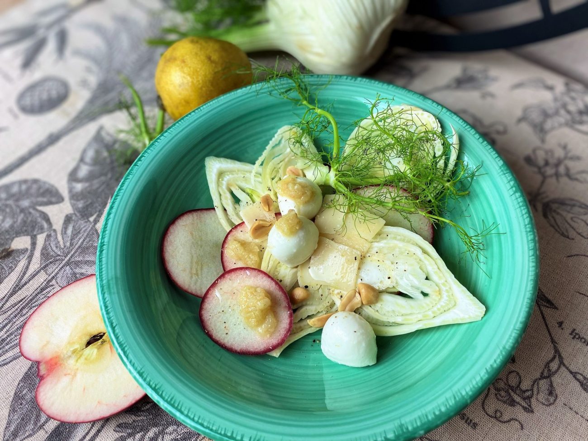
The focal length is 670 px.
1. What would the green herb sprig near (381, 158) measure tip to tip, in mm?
Around 154 mm.
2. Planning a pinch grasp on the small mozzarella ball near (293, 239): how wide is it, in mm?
Around 25 mm.
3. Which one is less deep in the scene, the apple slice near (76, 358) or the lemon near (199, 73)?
The apple slice.
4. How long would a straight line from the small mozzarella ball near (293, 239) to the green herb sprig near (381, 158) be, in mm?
Around 70 mm.
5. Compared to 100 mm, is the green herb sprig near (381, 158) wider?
No.
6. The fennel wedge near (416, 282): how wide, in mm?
Around 50 mm.
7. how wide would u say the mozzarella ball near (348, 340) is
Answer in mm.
Around 25 mm.
